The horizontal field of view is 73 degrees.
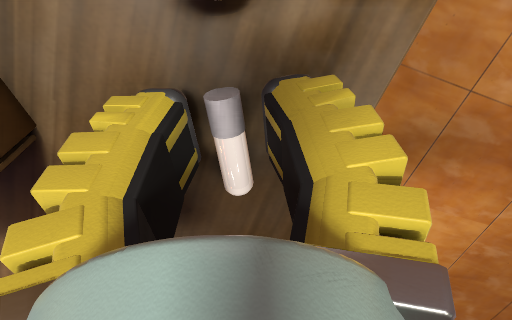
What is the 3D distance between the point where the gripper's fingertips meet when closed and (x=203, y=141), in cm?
2.7

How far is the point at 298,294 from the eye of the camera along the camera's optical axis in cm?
4.2

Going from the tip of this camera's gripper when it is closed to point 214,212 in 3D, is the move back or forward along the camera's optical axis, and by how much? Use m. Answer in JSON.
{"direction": "forward", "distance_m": 0.044}

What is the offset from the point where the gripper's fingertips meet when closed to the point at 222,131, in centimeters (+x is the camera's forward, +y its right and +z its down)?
(0.8, -0.3, -0.3)

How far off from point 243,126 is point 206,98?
0.017 meters

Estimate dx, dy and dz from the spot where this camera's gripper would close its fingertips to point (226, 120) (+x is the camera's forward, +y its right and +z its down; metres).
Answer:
(0.005, -0.001, -0.007)

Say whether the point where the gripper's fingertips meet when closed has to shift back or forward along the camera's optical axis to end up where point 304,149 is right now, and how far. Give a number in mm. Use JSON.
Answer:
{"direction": "back", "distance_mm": 30}

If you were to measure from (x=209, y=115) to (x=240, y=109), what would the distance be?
11 mm

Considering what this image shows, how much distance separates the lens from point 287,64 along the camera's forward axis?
126 millimetres

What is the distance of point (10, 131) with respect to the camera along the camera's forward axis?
0.399 feet

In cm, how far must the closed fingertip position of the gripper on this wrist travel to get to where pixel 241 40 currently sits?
3.5

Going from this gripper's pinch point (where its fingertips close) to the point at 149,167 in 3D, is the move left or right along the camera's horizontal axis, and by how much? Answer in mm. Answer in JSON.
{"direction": "left", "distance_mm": 18}

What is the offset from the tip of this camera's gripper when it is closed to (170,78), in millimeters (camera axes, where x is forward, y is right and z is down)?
(9, -22, -23)

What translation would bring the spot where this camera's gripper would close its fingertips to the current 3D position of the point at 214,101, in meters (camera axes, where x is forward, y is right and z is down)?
(0.002, -0.005, -0.013)

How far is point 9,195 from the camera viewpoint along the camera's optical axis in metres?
0.153

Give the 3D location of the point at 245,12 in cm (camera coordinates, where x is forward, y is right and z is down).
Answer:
(11.6, -0.4, -5.0)

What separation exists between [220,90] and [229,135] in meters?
0.017

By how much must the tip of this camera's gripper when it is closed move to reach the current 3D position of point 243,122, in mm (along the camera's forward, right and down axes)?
(11, 5, -7)

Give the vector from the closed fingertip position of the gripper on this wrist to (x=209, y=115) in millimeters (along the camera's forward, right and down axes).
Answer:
(7, -8, -9)

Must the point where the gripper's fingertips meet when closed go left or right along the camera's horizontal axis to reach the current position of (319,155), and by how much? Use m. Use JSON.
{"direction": "right", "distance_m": 0.025}
